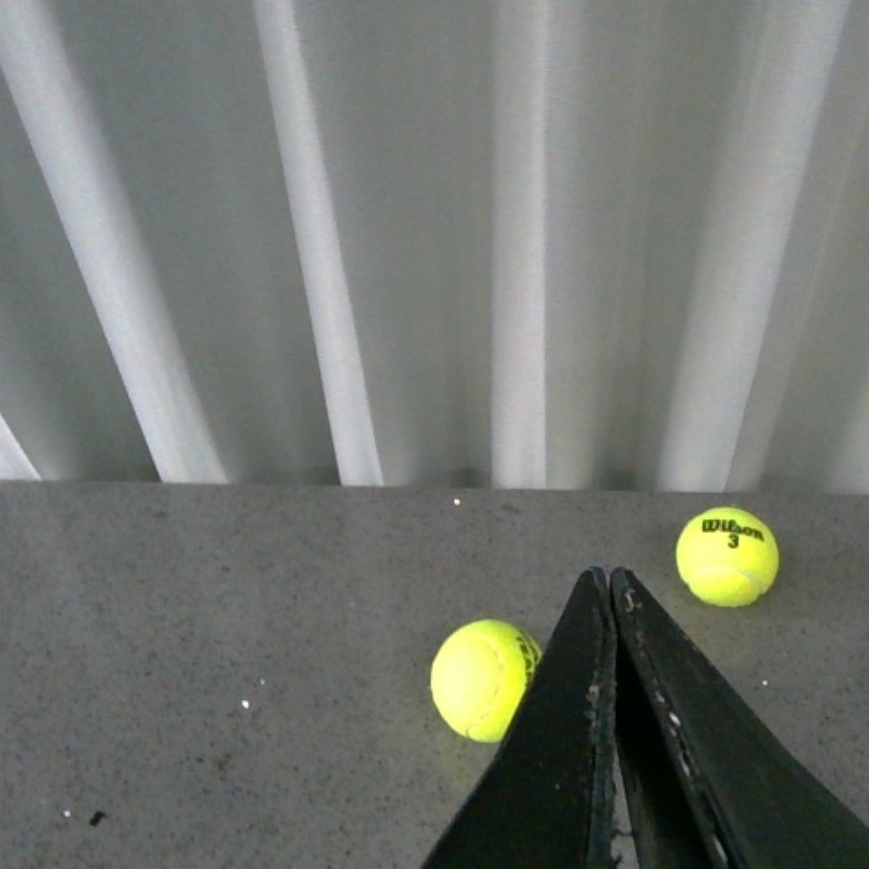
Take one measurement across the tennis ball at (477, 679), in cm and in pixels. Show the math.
True size ≈ 6.4 cm
Endpoints: (453, 728), (506, 623)
Size in the image = √((506 - 453)² + (728 - 623)²) = 118 px
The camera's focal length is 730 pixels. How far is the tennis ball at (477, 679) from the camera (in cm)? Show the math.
Depth = focal length × true size / size in the image = 730 × 6.4 / 118 = 39.6 cm
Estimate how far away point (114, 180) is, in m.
0.453
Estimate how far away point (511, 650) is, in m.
0.395
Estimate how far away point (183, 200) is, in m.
0.483
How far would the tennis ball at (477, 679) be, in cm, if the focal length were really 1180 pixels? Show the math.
Depth = focal length × true size / size in the image = 1180 × 6.4 / 118 = 64.0 cm
